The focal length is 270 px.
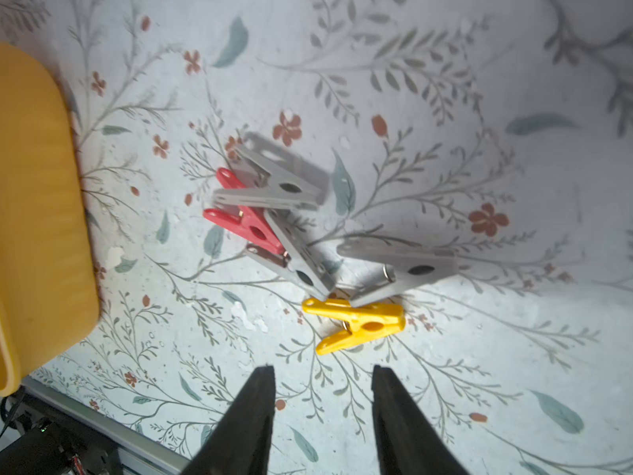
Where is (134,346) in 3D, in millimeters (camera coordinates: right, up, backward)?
(-165, -92, -246)

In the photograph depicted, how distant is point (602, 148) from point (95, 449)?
0.479 metres

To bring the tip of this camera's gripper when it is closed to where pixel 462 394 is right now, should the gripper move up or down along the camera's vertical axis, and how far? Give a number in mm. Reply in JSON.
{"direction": "down", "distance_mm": 29}

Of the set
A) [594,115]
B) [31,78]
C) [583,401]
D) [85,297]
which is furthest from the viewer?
[85,297]

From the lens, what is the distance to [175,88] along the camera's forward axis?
16.0cm

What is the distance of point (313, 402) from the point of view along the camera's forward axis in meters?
0.183

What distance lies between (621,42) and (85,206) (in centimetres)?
32.5

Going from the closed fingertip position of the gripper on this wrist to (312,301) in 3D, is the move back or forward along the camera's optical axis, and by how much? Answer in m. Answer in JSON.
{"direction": "forward", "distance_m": 0.060}

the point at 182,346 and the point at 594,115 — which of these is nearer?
the point at 594,115

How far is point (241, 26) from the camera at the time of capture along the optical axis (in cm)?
13.6

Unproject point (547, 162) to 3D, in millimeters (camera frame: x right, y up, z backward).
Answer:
(93, 28, -104)

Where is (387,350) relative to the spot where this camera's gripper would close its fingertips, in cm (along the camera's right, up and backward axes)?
(3.8, -1.1, -5.7)

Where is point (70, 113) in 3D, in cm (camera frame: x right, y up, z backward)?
(-18.3, 8.6, -19.9)

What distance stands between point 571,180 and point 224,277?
190 millimetres

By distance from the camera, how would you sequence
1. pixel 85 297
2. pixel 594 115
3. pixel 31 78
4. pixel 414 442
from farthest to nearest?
1. pixel 85 297
2. pixel 31 78
3. pixel 594 115
4. pixel 414 442

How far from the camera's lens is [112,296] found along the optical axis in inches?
9.38

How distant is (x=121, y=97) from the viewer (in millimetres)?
178

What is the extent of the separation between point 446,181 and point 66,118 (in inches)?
10.16

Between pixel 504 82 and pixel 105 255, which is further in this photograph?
pixel 105 255

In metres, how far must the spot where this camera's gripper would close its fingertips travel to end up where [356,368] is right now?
0.075

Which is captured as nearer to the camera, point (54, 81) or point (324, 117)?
point (324, 117)

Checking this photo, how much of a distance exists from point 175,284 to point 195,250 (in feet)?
0.122

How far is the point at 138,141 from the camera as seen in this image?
0.182 metres

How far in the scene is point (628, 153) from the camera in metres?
0.095

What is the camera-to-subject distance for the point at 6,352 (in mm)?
180

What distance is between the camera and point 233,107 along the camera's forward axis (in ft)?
0.490

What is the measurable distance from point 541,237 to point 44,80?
30.5 centimetres
